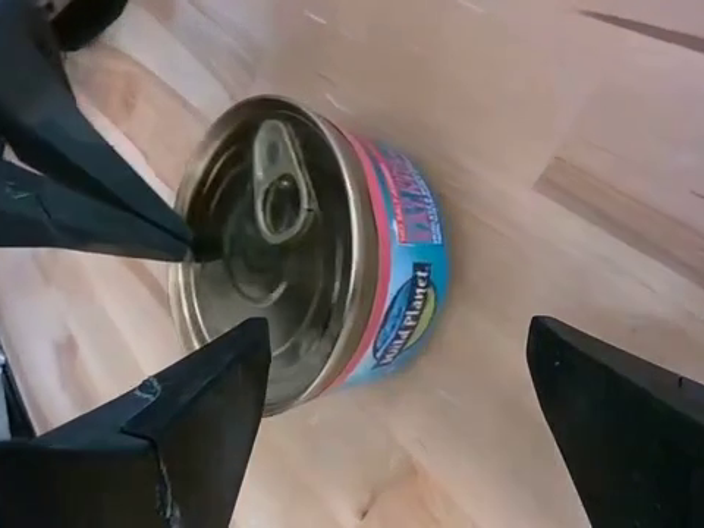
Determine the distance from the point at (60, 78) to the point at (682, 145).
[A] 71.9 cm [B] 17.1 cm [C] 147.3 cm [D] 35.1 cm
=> B
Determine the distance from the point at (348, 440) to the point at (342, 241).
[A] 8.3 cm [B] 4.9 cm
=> A
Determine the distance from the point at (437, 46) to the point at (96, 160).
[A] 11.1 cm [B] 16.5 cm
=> A
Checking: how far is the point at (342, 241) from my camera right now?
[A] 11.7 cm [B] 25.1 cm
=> A
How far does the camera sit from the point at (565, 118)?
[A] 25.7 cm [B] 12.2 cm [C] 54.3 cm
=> B
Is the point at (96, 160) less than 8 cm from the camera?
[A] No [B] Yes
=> A
